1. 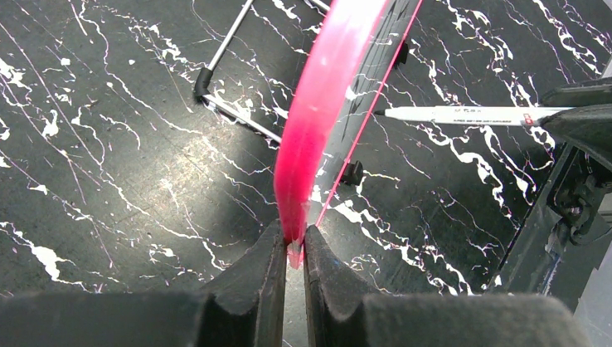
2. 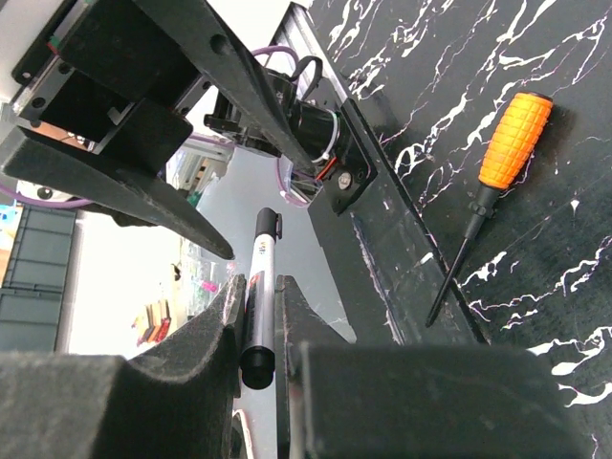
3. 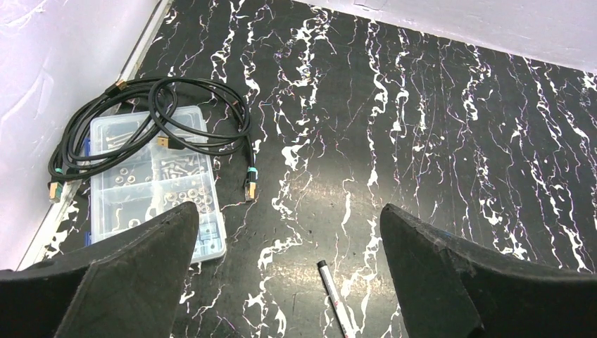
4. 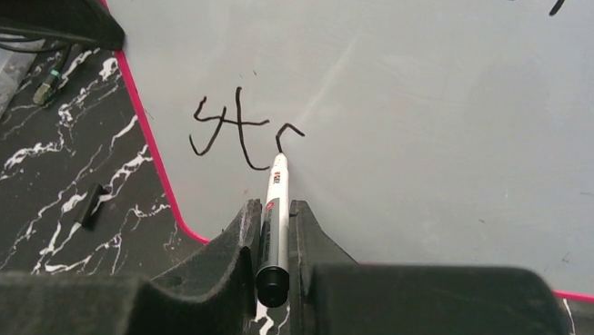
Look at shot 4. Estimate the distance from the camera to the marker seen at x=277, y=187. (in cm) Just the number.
17.5
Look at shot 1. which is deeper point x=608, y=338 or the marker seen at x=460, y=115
point x=608, y=338
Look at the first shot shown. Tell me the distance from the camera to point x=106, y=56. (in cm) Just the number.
29.2
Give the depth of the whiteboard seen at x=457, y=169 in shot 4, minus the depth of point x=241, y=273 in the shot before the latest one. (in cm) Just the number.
-15.0
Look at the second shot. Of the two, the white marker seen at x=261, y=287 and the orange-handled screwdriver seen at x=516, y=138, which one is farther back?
orange-handled screwdriver
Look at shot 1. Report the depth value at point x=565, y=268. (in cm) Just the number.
43.5
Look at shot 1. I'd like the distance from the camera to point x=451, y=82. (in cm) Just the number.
41.9
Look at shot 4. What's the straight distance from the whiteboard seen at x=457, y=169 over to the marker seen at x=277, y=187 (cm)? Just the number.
10.4
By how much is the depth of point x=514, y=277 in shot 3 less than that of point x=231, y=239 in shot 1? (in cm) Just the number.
24.1
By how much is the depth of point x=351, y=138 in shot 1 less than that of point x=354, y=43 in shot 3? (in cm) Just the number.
22.6
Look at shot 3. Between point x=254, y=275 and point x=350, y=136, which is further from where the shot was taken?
point x=350, y=136
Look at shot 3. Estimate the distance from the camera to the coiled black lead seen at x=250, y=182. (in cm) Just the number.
40.1
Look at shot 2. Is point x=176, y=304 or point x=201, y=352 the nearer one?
point x=201, y=352
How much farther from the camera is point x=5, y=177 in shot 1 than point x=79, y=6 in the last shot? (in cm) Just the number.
5.3
